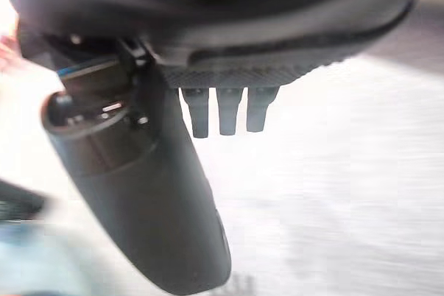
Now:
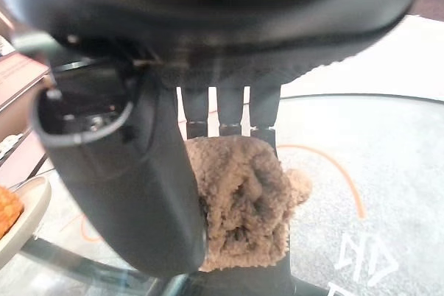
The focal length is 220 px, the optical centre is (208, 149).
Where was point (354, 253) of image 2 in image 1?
out of view
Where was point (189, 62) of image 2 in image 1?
on the gripper
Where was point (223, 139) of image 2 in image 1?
moved
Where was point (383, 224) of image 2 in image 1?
out of view
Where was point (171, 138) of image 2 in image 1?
on the gripper
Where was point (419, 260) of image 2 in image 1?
out of view
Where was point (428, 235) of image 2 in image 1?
out of view
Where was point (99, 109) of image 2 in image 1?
on the gripper
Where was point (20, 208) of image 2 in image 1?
out of view
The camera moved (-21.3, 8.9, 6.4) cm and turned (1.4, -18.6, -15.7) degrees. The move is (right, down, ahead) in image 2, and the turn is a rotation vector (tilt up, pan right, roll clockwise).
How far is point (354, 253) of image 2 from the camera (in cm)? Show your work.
Match in image 1: out of view, so can't triangulate
Depth ≈ 12.2 cm
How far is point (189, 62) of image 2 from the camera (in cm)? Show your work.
Match in image 1: it moves with the camera, so can't triangulate
Depth ≈ 5.5 cm
